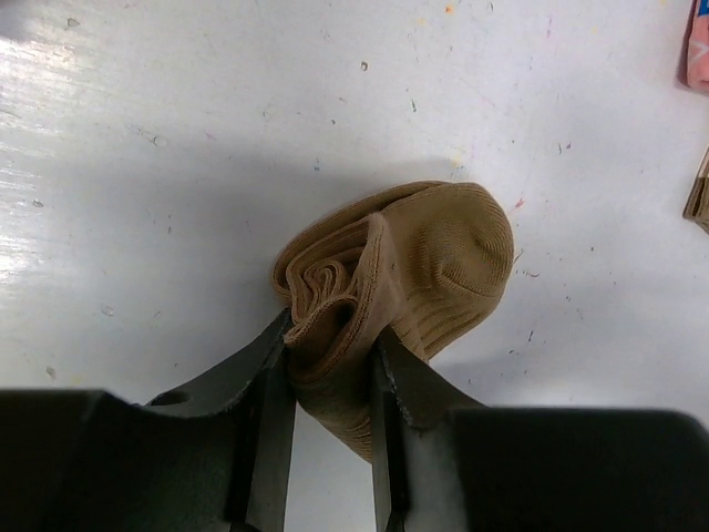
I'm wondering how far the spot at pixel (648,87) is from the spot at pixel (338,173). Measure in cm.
approx 19.6cm
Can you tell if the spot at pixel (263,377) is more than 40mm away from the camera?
yes
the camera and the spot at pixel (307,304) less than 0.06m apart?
no
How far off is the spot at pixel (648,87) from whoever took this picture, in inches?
I'd say 9.3in.
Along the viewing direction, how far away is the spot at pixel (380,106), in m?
I'd estimate 0.161m.
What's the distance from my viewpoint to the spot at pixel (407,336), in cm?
Somewhere near 15.1cm.
